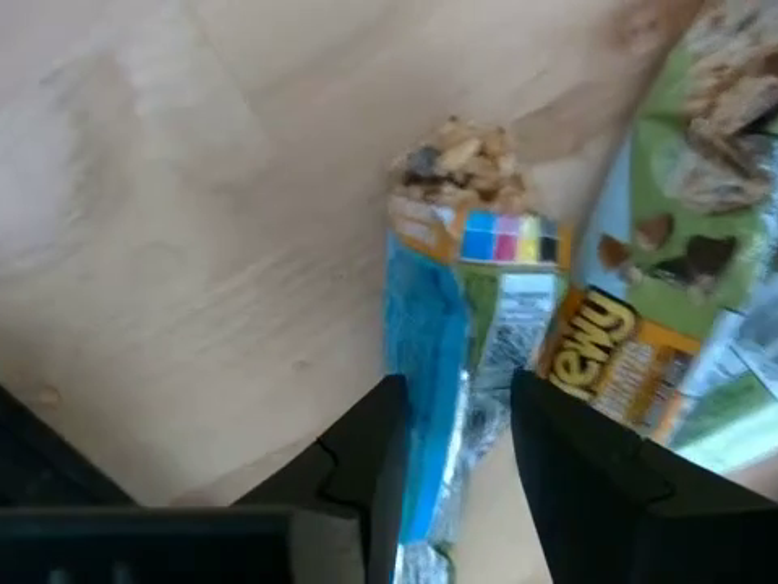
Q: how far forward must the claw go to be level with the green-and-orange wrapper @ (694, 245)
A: That'd be 0.6 centimetres.
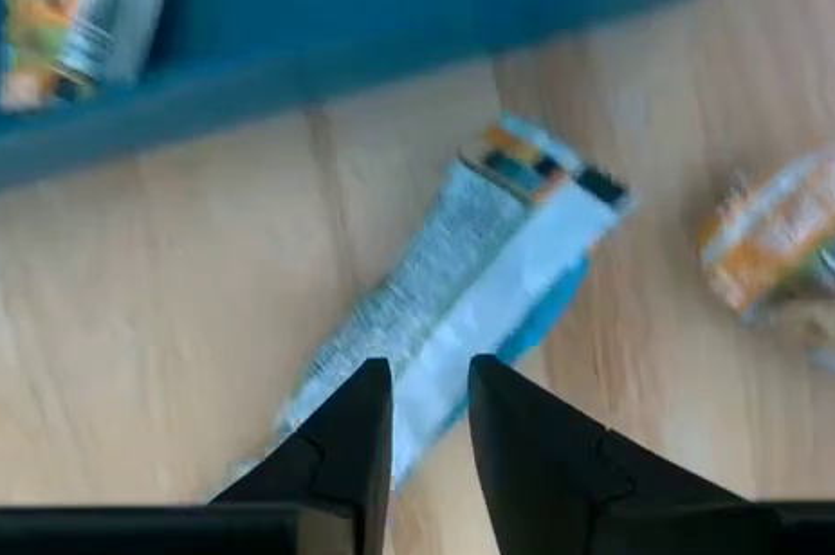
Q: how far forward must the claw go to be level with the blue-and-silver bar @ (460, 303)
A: That'd be 1.8 centimetres.
